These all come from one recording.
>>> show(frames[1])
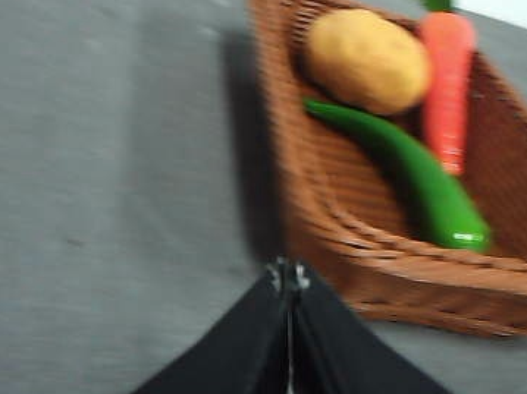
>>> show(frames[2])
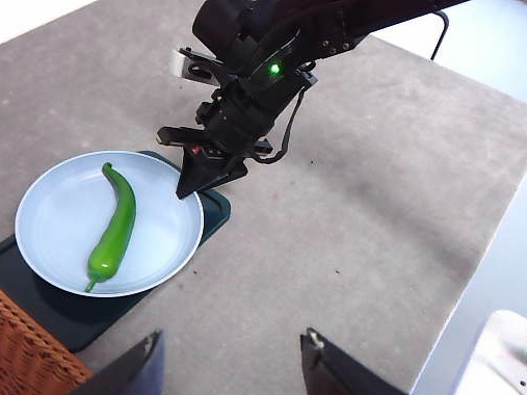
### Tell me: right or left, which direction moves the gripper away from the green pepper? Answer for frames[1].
left

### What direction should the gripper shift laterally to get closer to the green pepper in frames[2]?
left

